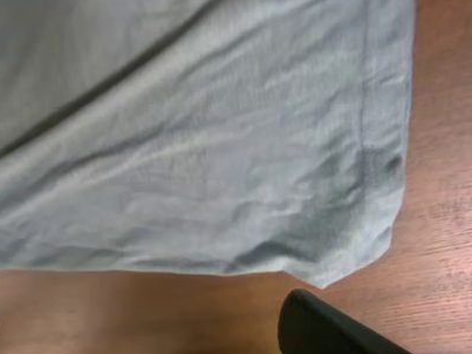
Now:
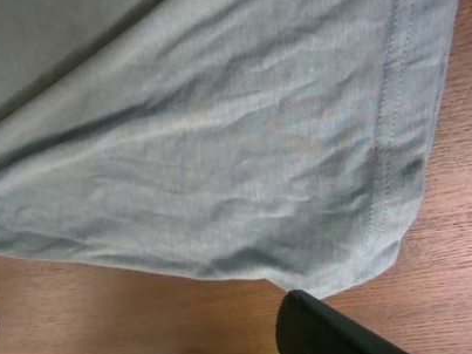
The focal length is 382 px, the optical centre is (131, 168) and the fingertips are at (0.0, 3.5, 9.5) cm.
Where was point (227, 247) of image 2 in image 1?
[247, 244]
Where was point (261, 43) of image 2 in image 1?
[262, 69]
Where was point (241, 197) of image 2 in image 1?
[256, 199]
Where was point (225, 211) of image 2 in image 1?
[243, 213]
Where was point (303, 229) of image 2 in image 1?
[310, 222]
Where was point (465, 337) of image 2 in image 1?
[434, 316]
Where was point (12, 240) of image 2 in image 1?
[56, 255]
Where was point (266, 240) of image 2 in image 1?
[280, 235]
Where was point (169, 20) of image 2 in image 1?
[188, 50]
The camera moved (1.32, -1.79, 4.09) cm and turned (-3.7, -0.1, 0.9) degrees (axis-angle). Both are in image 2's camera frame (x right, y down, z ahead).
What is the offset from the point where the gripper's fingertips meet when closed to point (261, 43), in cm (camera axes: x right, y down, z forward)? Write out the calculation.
Match in image 1: (262, 69)
Lens distortion: small
With the camera's turn undone = (262, 69) rotated by (3.7, 0.1, -0.9) degrees = (263, 40)
Disparity in y = 40 - 43 = -3 px, too small to triangulate
Depth by eye ≈ 19.2 cm
Right of the camera = (x - centre x) × depth / focal length = (261 - 131) × 19.2 / 382 = 6.5 cm
Down from the camera = (y - centre y) × depth / focal length = (43 - 168) × 19.2 / 382 = -6.3 cm
From the fingertips = (right, down, depth) - fingertips = (6.5, -6.3, 19.2) - (0.0, 3.5, 9.5) = (6.5, -9.8, 9.7) cm
If I closed now, would that point be between the fingertips? no
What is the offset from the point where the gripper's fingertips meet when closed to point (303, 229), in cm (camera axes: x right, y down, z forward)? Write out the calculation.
Match in image 1: (310, 222)
Lens distortion: small
With the camera's turn undone = (310, 222) rotated by (3.7, 0.1, -0.9) degrees = (310, 194)
Disparity in y = 194 - 229 = -35 px
Pixels from centre = 194 - 168 = 26 px
Depth = (focal length × move down - pixels from centre × move ahead) / disparity = (382 × (-1.79) - 26 × 4.09) / (-35) = (-683.78 - 106.34) / (-35) = -790.12 / (-35) = 22.6 cm
Right of the camera = (x - centre x) × depth / focal length = (303 - 131) × 22.6 / 382 = 10.2 cm
Down from the camera = (y - centre y) × depth / focal length = (229 - 168) × 22.6 / 382 = 3.6 cm
From the fingertips = (right, down, depth) - fingertips = (10.2, 3.6, 22.6) - (0.0, 3.5, 9.5) = (10.2, 0.1, 13.1) cm
If I closed now, would that point be between the fingertips? no
